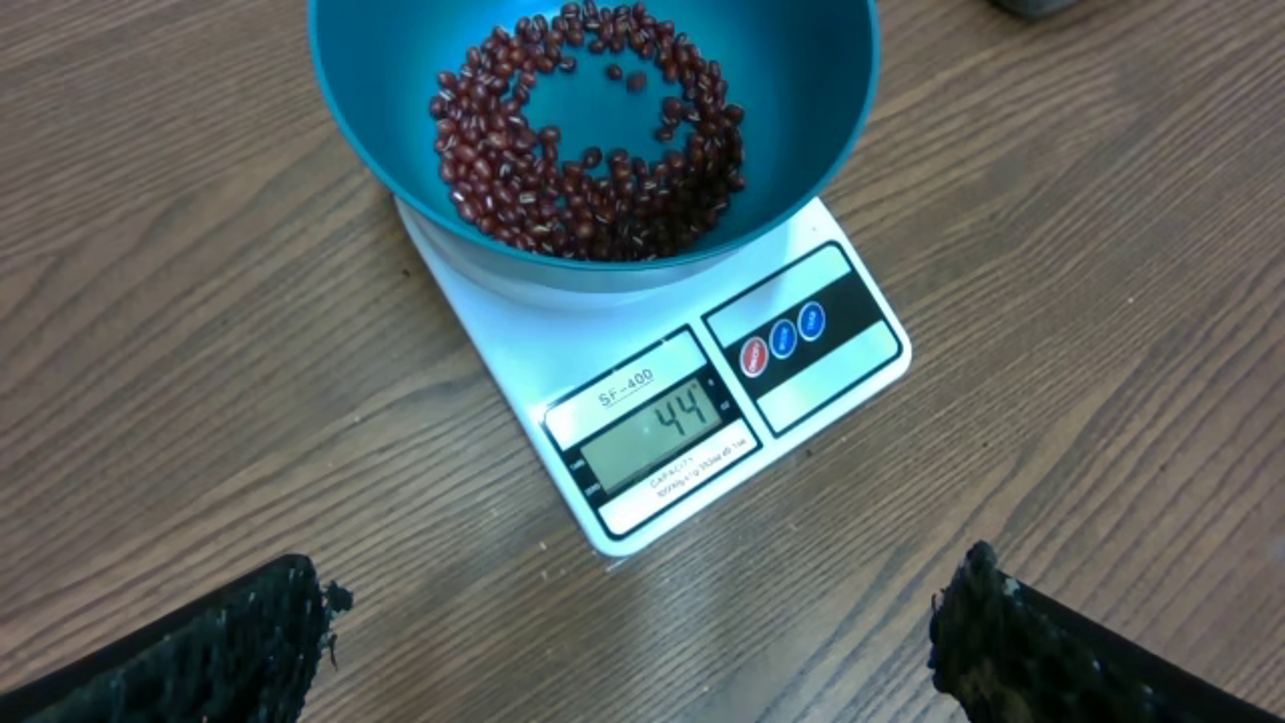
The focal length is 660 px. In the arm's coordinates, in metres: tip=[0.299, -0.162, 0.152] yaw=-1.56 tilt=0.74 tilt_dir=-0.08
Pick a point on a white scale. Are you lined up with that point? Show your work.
White scale: pixel (667, 388)
Going straight down, the gripper lands at: (603, 569)
Error right in the picture ≈ 0.021 m
Error up in the picture ≈ 0.066 m
Picture right, in the arm's axes = (cos(yaw), sin(yaw)) = (cos(-1.56), sin(-1.56)) = (0.011, -1.000)
Picture up, in the arm's axes = (-sin(yaw), cos(yaw)) = (1.000, 0.011)
Move = error right × picture right + error up × picture up = 0.021 × (0.011, -1.000) + 0.066 × (1.000, 0.011) = (0.066, -0.020) m
New position = tip + move = (0.299, -0.162) + (0.066, -0.020) = (0.365, -0.182) m
Distance to move = √(0.066² + (-0.020)²) = 0.069 m
Lined up (within 0.02 m)? 0.069 ≥ 0.02, so no
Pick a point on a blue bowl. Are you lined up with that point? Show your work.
Blue bowl: pixel (796, 49)
Going straight down, the gripper lands at: (603, 569)
Error right in the picture ≈ 0.060 m
Error up in the picture ≈ 0.177 m
Picture right, in the arm's axes = (cos(yaw), sin(yaw)) = (cos(-1.56), sin(-1.56)) = (0.011, -1.000)
Picture up, in the arm's axes = (-sin(yaw), cos(yaw)) = (1.000, 0.011)
Move = error right × picture right + error up × picture up = 0.060 × (0.011, -1.000) + 0.177 × (1.000, 0.011) = (0.178, -0.058) m
New position = tip + move = (0.299, -0.162) + (0.178, -0.058) = (0.477, -0.220) m
Distance to move = √(0.178² + (-0.058)²) = 0.187 m
Lined up (within 0.02 m)? 0.187 ≥ 0.02, so no
